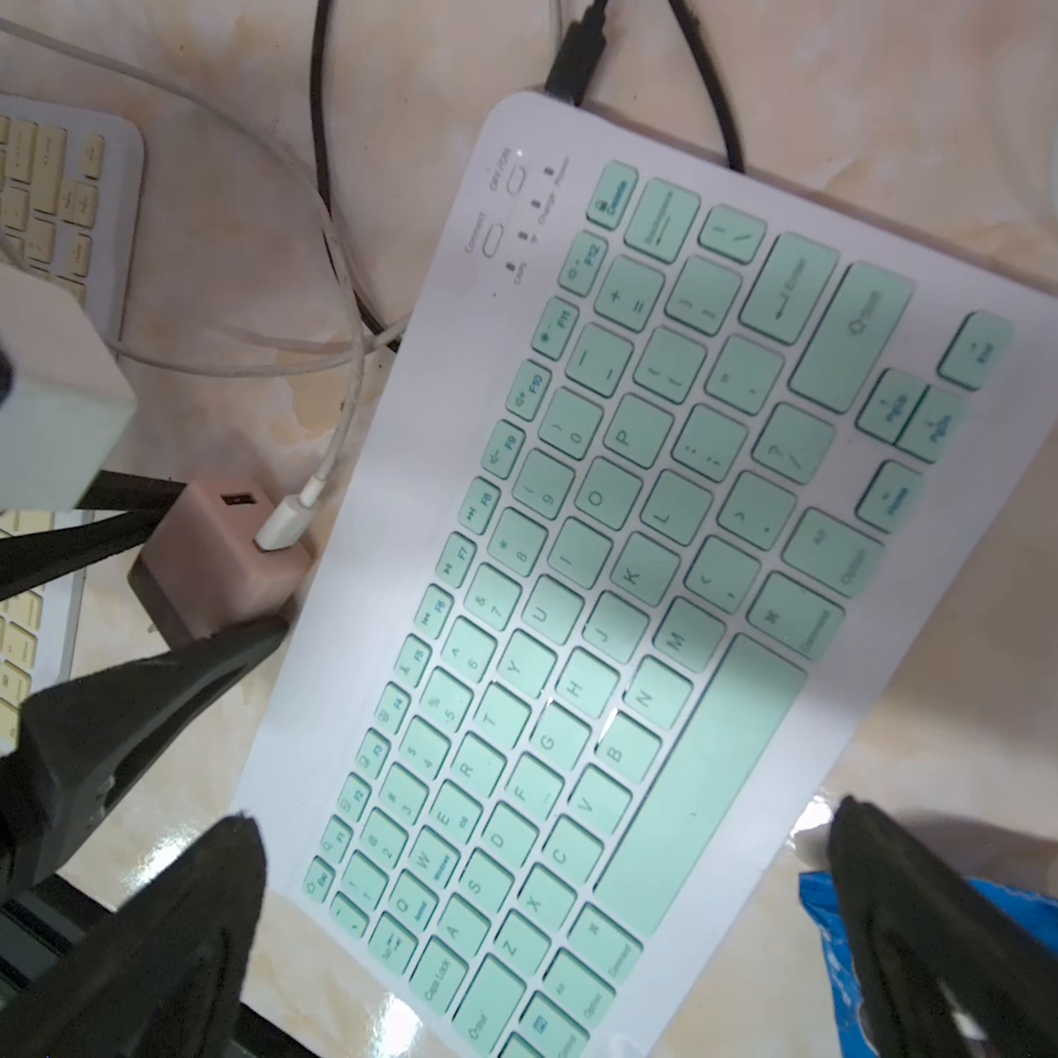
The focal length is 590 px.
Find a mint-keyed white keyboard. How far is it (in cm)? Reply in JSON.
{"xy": [677, 548], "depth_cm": 15.5}
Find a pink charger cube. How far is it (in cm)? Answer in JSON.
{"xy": [228, 560], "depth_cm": 18.1}
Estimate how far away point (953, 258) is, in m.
0.136
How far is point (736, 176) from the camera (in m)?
0.146
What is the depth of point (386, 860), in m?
0.191
